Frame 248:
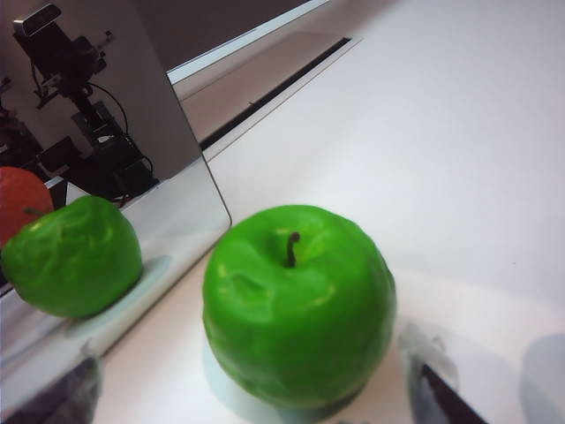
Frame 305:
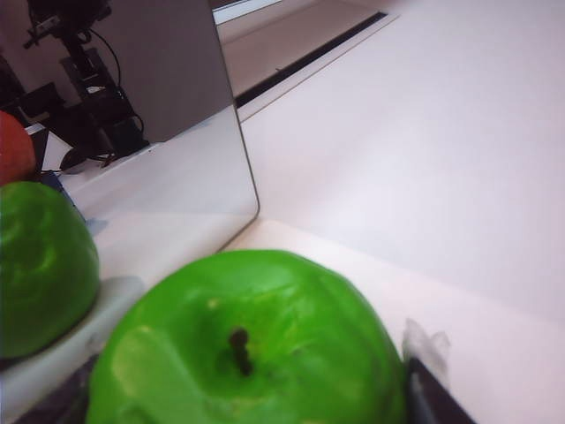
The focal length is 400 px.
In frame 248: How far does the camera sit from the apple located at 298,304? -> 134 mm.
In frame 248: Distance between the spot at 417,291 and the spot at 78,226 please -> 175 mm.
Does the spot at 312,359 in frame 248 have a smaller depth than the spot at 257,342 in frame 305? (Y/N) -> N.
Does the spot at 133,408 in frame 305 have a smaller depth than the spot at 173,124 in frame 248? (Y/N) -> Y.
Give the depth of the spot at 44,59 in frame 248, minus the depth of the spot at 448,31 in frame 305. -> -323 mm.
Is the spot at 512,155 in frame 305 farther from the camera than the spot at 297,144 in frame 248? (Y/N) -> N.
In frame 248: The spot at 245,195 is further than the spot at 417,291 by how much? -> 80 mm.
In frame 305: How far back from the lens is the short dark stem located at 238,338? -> 91 mm.
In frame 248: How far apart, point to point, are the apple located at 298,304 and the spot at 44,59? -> 152 mm.
